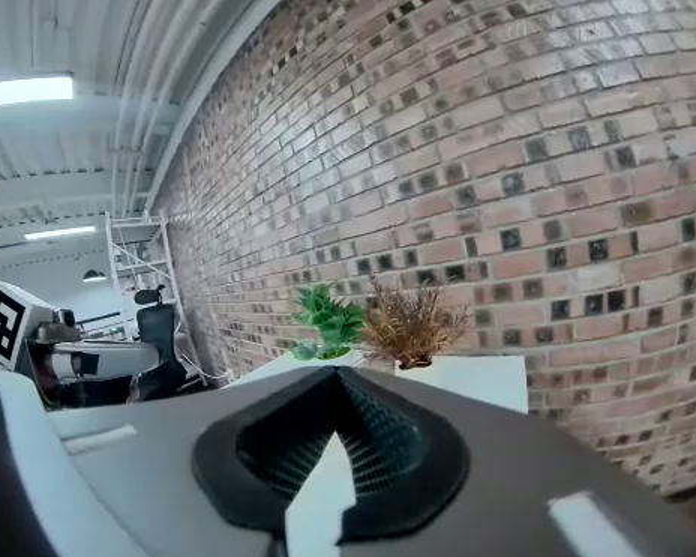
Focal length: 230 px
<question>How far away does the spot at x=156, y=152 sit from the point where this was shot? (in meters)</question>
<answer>2.061m</answer>
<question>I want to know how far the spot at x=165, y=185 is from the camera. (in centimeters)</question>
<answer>187.2cm</answer>
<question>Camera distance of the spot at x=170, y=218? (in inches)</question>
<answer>74.4in</answer>
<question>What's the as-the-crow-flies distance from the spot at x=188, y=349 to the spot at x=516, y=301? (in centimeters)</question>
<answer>286.6cm</answer>
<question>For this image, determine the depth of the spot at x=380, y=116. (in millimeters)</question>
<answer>543mm</answer>
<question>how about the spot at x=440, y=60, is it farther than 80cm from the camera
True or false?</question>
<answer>false</answer>
